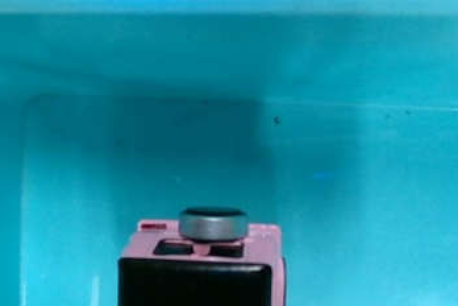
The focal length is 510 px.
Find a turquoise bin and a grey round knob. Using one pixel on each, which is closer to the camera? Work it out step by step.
Turquoise bin: pixel (444, 149), depth ≈ 19.0 cm
Grey round knob: pixel (200, 223), depth ≈ 15.0 cm
Compare the depths: 15.0 < 19.0
Closer to the camera: grey round knob
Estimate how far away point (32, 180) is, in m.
0.221
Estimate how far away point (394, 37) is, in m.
0.113
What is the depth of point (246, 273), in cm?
14.0
